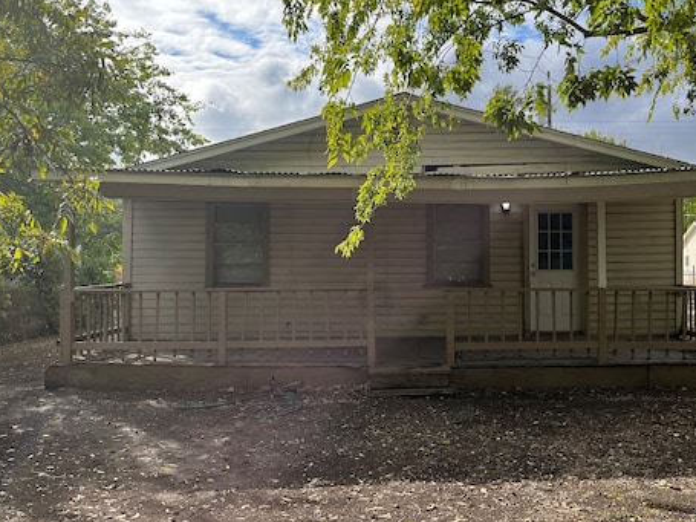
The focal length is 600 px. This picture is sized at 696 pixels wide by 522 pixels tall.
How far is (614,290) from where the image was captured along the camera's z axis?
23.5 feet

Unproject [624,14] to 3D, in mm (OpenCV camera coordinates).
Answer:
(2287, -2037, 4722)

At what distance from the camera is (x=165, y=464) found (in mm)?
5272

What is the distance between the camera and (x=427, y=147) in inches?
371

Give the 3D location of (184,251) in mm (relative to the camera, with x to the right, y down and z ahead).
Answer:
(-2475, -148, 9414)

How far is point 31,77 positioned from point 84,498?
3320mm

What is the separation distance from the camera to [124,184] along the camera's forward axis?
7.38 m

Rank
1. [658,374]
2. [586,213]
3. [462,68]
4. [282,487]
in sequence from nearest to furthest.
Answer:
1. [282,487]
2. [462,68]
3. [658,374]
4. [586,213]

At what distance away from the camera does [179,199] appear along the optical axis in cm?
763

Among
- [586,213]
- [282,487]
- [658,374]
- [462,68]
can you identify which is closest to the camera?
[282,487]

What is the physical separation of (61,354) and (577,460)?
6.26 m

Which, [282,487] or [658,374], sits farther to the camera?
[658,374]

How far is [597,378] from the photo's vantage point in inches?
286

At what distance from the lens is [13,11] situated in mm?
4762

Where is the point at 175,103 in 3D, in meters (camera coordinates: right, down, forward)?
(-5.14, -4.74, 18.38)

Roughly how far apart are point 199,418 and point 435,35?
4.61m

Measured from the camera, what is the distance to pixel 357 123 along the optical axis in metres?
9.65

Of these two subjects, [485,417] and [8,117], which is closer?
[8,117]

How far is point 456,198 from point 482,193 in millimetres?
345

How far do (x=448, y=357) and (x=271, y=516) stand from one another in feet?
11.9

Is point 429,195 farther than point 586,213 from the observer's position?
No

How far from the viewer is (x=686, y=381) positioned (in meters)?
7.14

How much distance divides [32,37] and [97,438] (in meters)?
3.63
